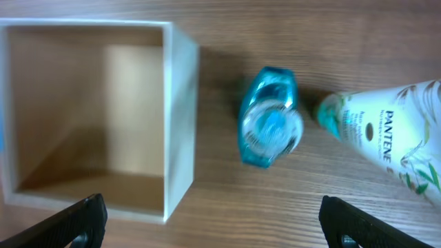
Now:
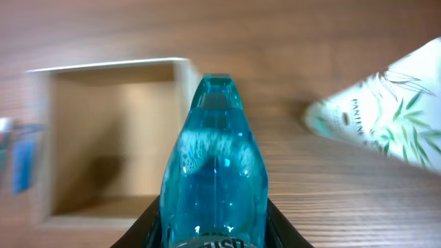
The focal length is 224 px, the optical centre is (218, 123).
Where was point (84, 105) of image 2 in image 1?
[59, 66]
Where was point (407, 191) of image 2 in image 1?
[419, 205]
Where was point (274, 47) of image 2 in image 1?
[294, 16]
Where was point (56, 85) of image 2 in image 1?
[18, 40]
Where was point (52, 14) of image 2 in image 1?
out of view
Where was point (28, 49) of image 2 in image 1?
out of view
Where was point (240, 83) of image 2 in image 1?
[246, 58]
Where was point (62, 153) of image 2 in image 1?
[29, 124]
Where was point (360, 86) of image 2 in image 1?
[404, 95]
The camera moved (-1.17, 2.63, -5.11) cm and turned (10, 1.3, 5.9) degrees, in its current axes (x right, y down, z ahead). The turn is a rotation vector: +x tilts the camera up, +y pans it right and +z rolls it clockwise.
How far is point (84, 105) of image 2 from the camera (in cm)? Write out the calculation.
Match in image 1: (59, 66)
Lens distortion: small
Without the rotation = (59, 66) rotated by (-10, -1.3, -5.9) degrees = (52, 122)
Parallax in x = 52 − 84 = -32 px
Pixels from centre = 52 − 218 = -166 px
Depth = (focal length × move right − pixels from centre × move ahead) ÷ parallax = (224 × (-1.17) − (-166) × (-5.11)) ÷ (-32) = (-262.08 − 848.26) ÷ (-32) = -1110.34 ÷ (-32) = 34.7 cm
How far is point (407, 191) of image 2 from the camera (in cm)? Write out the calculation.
Match in image 1: (419, 205)
Lens distortion: small
Without the rotation = (419, 205) rotated by (-10, -1.3, -5.9) degrees = (434, 227)
Parallax in y = 227 − 191 = 36 px
Pixels from centre = 227 − 123 = 104 px
Depth = (focal length × move down − pixels from centre × move ahead) ÷ parallax = (224 × 2.63 − 104 × (-5.11)) ÷ 36 = (589.12 − (-531.44)) ÷ 36 = 1120.56 ÷ 36 = 31.1 cm
